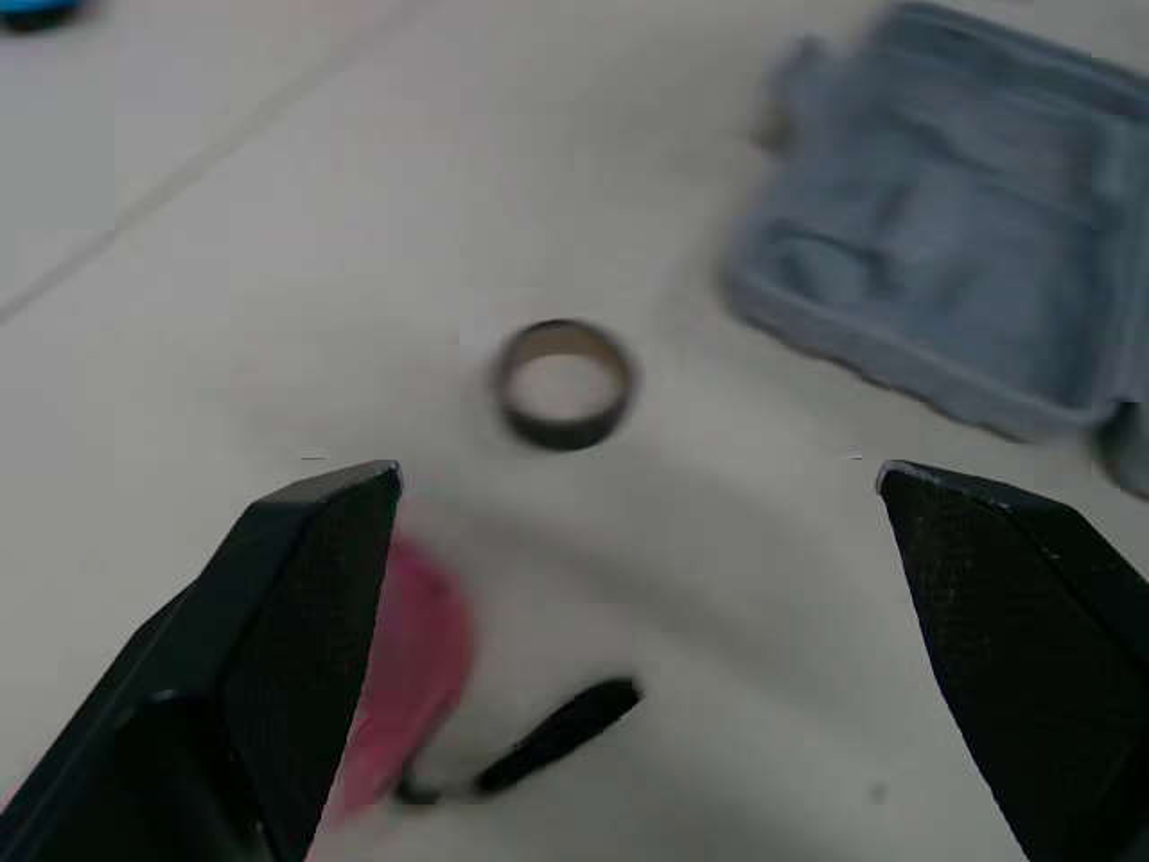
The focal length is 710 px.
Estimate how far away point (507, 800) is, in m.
0.157
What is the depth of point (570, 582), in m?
0.184
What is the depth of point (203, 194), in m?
0.252
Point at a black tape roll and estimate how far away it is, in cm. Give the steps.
Position in the image: (552, 336)
Opposite edges: (496, 385), (634, 385)
Size in pixels = 634 - 496 = 138 px
True size ≈ 4.2 cm
Depth = focal length × true size / size in pixels = 710 × 4.2 / 138 = 21.6 cm
